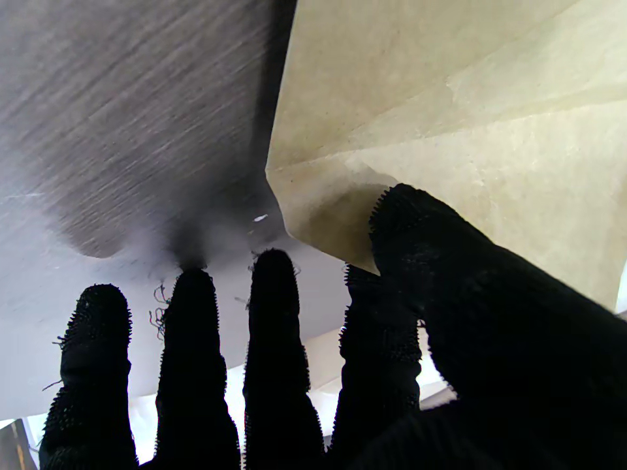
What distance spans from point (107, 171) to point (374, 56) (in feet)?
0.224

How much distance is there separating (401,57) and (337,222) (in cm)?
4.9

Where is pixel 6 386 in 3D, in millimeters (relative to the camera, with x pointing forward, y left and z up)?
(215, 206, -102)

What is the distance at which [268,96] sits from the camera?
8.1 centimetres

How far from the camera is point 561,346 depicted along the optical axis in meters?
0.053

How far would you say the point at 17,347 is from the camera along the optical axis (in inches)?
6.40

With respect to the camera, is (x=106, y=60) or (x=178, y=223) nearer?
(x=106, y=60)

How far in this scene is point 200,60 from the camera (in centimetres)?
6.6

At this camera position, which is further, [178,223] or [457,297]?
[178,223]

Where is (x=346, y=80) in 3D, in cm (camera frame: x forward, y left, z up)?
(8.4, -0.7, 3.6)

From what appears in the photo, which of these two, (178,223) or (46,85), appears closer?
(46,85)

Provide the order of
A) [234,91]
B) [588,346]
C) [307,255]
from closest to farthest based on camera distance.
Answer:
[588,346], [234,91], [307,255]

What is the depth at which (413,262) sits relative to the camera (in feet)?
0.253

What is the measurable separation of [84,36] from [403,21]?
2.38 inches

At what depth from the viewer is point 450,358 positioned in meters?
0.066

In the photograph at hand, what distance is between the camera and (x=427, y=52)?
86mm

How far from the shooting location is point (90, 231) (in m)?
0.101

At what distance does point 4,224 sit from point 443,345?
0.109 meters

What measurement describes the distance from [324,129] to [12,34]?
0.221 feet

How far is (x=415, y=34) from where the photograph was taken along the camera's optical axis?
80 mm

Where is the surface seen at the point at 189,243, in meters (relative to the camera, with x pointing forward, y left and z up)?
(0.128, 0.046, -0.003)

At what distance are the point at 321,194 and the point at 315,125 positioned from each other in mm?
23

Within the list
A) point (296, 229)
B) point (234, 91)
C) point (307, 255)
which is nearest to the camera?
point (234, 91)
